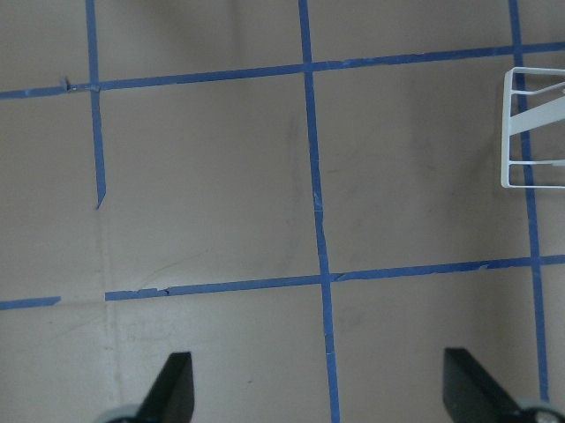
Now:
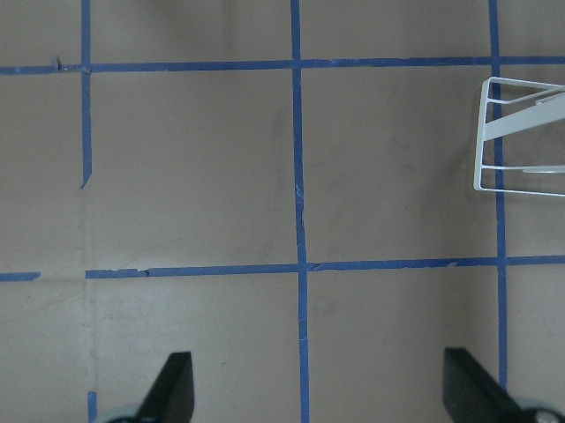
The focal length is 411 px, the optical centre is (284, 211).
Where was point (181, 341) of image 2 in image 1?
[205, 361]
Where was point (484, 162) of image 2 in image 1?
[511, 158]
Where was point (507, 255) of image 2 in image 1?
[541, 254]
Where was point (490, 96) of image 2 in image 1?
[514, 88]
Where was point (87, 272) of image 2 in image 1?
[107, 294]
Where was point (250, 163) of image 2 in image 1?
[265, 173]
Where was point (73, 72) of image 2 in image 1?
[82, 92]
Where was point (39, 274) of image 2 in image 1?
[59, 298]
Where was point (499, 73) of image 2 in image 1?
[522, 62]
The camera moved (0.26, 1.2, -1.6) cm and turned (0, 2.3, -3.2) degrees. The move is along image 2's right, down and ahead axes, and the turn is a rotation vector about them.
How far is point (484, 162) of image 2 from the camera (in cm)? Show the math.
In image 1: (511, 158)
Lens distortion: small
With the camera's turn undone = (511, 158) rotated by (0, -2.3, 3.2) degrees = (492, 171)
Disparity in y = 171 − 162 = 9 px, too small to triangulate
Estimated depth ≈ 48.6 cm
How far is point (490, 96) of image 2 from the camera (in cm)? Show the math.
In image 1: (514, 88)
Lens distortion: small
With the camera's turn undone = (514, 88) rotated by (0, -2.3, 3.2) degrees = (499, 103)
Disparity in x = 499 − 490 = 9 px, too small to triangulate
Estimated depth ≈ 48.6 cm
